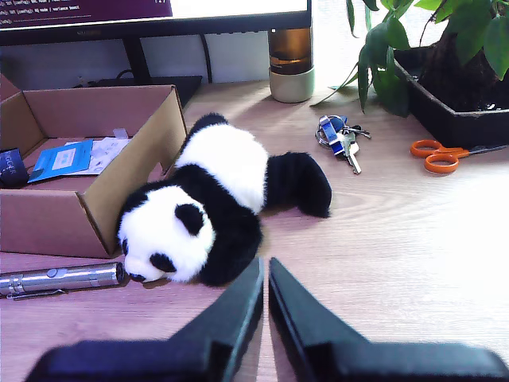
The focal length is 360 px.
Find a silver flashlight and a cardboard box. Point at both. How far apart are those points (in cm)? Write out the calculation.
Silver flashlight: pixel (18, 286), depth ≈ 27.0 cm
Cardboard box: pixel (64, 215), depth ≈ 27.1 cm
Difference across the image ≈ 6.3 cm
Depth difference = 27.1 − 27.0 = 0.1 cm
Total distance = √(difference across the image² + depth difference²) = √(6.3² + 0.1²) = 6.3 cm
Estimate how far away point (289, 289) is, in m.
0.104
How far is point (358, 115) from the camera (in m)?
0.463
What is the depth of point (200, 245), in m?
0.257
